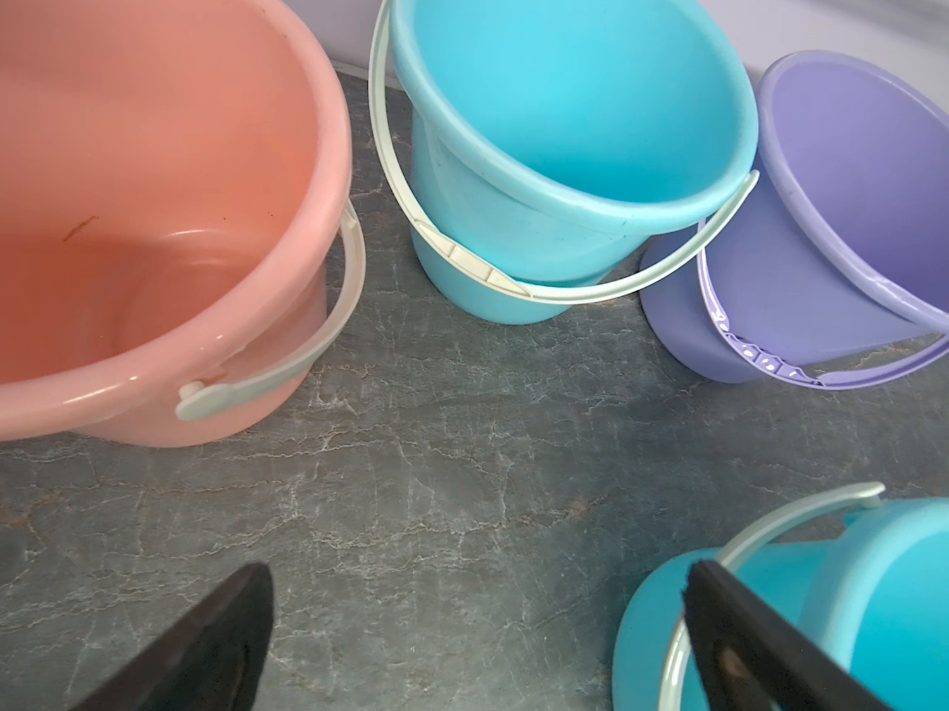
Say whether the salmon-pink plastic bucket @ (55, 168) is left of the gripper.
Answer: yes
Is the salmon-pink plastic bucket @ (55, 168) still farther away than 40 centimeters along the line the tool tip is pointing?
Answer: no
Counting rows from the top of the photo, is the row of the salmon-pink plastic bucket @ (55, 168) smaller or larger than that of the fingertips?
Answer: smaller
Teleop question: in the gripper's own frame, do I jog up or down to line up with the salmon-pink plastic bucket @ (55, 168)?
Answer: up
